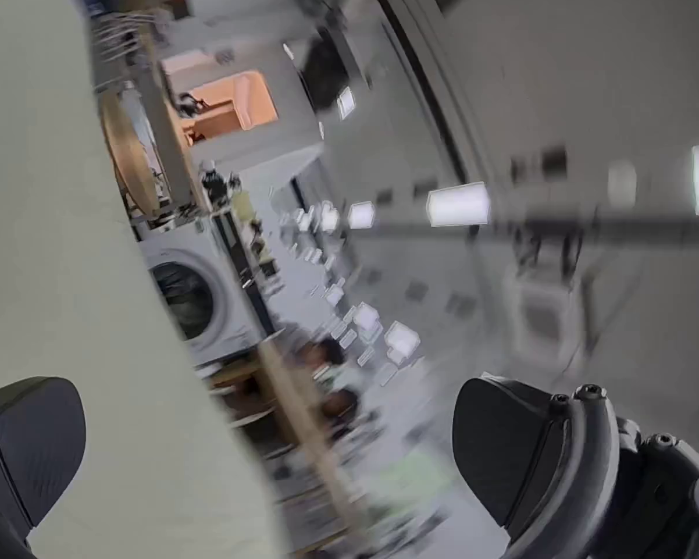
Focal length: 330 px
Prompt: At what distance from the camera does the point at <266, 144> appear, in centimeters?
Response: 575.8

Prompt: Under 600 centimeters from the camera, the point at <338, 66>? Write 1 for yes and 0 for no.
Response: 1

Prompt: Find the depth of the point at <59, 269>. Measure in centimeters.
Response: 32.7

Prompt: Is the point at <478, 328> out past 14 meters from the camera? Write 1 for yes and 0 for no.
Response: 0

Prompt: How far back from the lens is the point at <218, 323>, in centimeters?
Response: 129.5

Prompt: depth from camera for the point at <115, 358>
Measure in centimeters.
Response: 41.7

